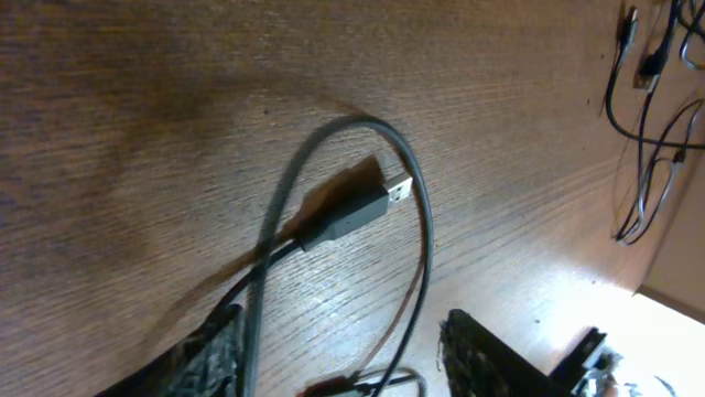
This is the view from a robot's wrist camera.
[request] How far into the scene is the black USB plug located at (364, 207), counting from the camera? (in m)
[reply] 0.136 meters.
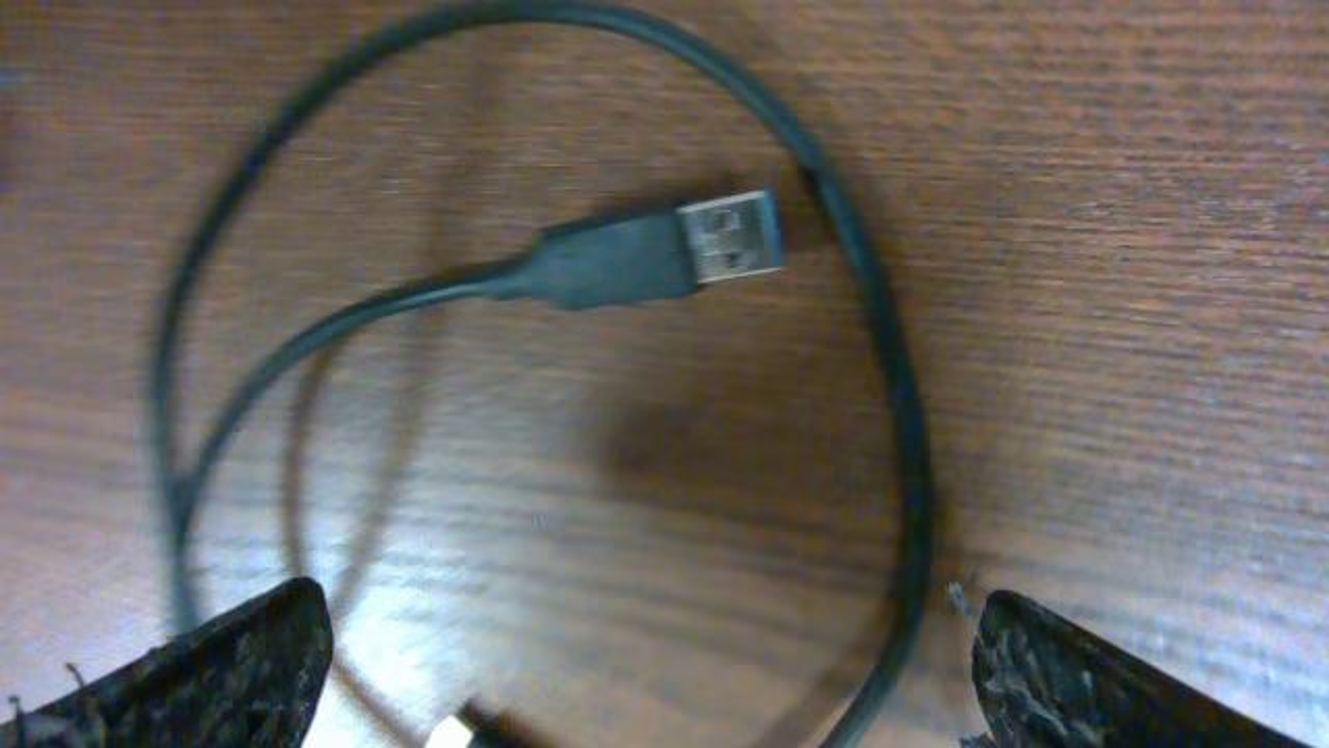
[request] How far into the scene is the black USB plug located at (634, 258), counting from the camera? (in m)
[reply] 0.107 meters.
